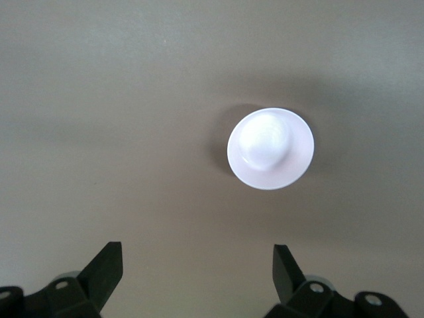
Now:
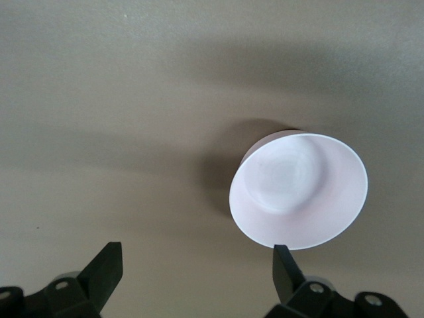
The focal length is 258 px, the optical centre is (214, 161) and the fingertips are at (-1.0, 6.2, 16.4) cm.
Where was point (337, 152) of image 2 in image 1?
[296, 124]
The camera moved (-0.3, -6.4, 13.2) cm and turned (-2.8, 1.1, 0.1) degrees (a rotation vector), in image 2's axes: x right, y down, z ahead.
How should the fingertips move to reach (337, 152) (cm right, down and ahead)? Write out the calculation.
Same point in image 1: (296, 124)
Lens distortion: small
With the camera's turn undone = (296, 124) rotated by (2.8, -1.1, -0.1) degrees = (291, 111)
Disparity in x = 291 - 337 = -46 px
Pixels from centre = 291 - 214 = 77 px
Depth = (focal length * move right - pixels from centre * move ahead) / disparity = (258 * (-0.3) - 77 * 13.2) / (-46) = (-77.4 - 1016.4) / (-46) = -1093.8 / (-46) = 23.8 cm
Right of the camera = (x - centre x) * depth / focal length = (337 - 214) * 23.8 / 258 = 11.3 cm
Down from the camera = (y - centre y) * depth / focal length = (152 - 161) * 23.8 / 258 = -0.8 cm
From the fingertips = (right, down, depth) - fingertips = (11.3, -0.8, 23.8) - (-1.0, 6.2, 16.4) = (12.3, -7.0, 7.4) cm
Would the fingertips close on that exact spot? no
